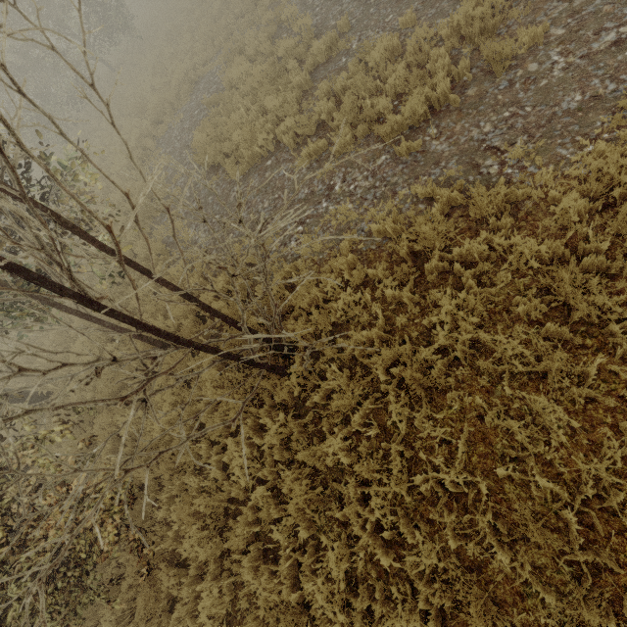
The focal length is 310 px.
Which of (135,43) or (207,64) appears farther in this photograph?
(135,43)

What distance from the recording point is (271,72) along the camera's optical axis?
32.4 ft

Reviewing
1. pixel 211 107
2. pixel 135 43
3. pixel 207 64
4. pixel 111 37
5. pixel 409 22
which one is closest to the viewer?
pixel 409 22

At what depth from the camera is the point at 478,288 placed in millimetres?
4562

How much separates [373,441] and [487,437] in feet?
4.81

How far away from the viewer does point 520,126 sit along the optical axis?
5172 millimetres

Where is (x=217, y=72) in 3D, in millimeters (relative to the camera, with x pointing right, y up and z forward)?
(-4128, 10435, 13547)

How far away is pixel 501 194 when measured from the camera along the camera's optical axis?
459cm

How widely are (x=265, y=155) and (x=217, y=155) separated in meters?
2.17

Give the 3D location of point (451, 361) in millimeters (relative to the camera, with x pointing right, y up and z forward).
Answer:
(1921, -663, 4375)

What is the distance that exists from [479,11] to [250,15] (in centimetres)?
1141

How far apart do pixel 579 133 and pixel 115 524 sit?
900 centimetres

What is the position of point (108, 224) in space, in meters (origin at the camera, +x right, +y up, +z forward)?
(-1.62, 0.70, 2.48)

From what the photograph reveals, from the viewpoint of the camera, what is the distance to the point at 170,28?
62.3ft

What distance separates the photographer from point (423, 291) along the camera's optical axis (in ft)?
16.3

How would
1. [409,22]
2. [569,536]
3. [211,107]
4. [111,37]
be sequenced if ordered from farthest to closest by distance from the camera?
[111,37] → [211,107] → [409,22] → [569,536]

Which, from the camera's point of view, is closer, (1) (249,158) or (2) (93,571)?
(2) (93,571)

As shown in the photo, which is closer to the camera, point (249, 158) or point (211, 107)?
point (249, 158)

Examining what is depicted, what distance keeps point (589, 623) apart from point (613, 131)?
578 cm

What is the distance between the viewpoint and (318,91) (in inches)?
326

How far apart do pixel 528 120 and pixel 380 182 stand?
8.30 ft

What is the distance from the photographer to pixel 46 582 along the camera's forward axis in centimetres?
424

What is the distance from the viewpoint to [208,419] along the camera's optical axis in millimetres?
5828
